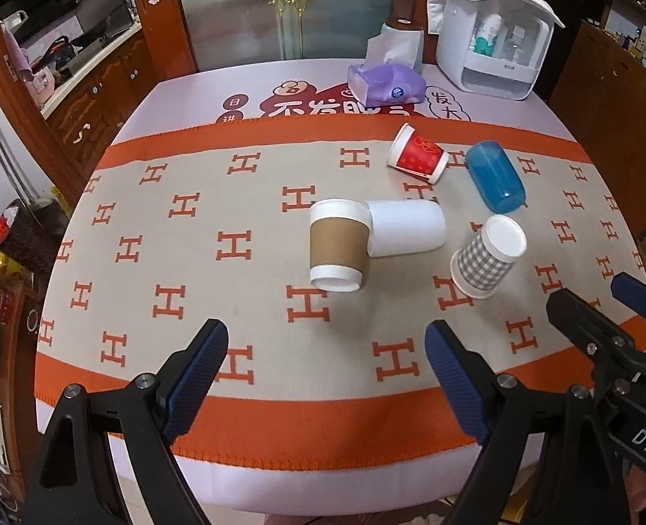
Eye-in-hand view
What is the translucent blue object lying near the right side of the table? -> It is a blue plastic cup lying on its side.
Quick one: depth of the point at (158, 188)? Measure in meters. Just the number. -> 0.41
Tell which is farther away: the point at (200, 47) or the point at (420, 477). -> point at (200, 47)
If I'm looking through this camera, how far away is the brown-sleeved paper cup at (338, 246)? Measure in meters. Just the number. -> 0.29
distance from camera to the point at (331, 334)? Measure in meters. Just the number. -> 0.31
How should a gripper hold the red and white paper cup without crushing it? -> Close gently around its sides with light pressure, since thin paper cups dent easily.
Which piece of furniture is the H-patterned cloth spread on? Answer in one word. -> Table
